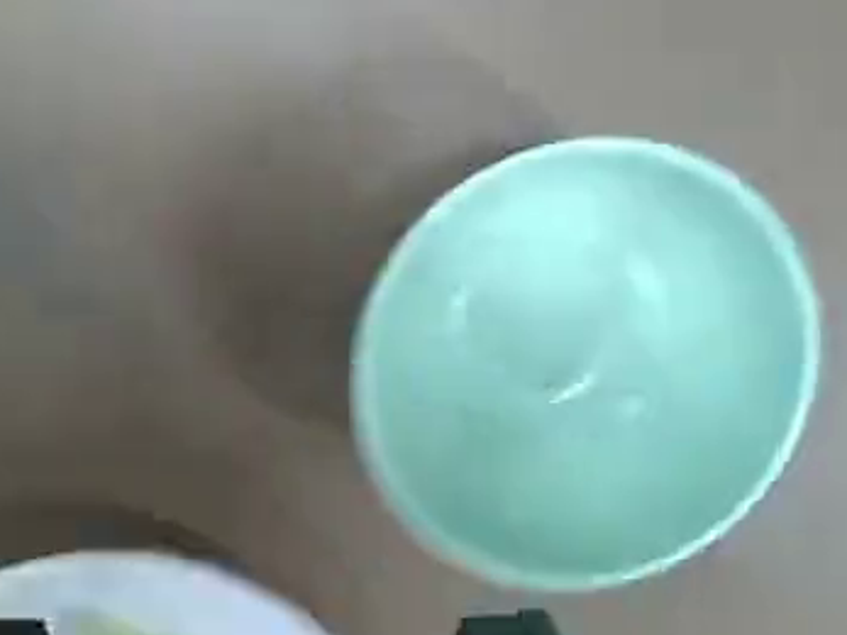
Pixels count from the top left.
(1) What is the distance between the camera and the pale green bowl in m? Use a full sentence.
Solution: Seen from the camera, the pale green bowl lies at a depth of 0.292m.
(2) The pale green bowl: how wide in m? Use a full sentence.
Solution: For the pale green bowl, the width is 0.129m.
